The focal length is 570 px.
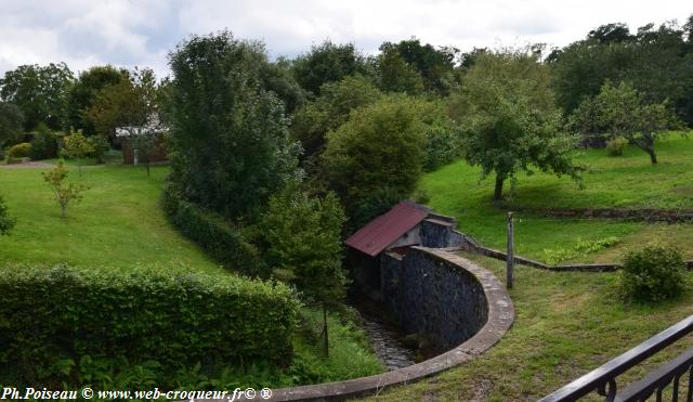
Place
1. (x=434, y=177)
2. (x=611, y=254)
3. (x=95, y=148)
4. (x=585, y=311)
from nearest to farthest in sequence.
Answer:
(x=585, y=311) < (x=611, y=254) < (x=434, y=177) < (x=95, y=148)

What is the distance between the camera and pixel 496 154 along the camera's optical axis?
18.9m

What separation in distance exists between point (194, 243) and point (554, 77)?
82.7ft

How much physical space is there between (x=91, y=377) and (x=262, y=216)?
9792 mm

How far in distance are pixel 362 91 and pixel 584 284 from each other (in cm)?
1920

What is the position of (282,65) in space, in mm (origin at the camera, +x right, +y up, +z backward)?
(-4418, 9281, -38812)

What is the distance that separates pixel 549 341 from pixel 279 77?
28119 mm

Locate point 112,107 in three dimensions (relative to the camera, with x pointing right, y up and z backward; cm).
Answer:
(-1446, 574, -3491)

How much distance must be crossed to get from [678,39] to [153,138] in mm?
33250

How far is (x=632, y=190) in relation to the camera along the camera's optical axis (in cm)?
1928

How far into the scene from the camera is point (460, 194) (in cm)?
2439

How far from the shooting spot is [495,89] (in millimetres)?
20781

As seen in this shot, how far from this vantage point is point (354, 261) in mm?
23594

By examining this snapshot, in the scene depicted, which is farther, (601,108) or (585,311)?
(601,108)

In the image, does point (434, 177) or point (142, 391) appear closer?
point (142, 391)

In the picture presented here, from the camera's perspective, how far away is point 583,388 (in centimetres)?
223

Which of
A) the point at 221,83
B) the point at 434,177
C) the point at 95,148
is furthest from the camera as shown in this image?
the point at 95,148

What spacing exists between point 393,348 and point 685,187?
1082 centimetres

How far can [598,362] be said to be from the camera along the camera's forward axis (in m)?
8.73

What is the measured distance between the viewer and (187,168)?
2312 cm

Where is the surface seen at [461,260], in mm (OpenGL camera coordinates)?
(3339, -1724, -16391)

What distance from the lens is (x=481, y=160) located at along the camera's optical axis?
19.3 meters

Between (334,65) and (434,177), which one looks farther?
(334,65)
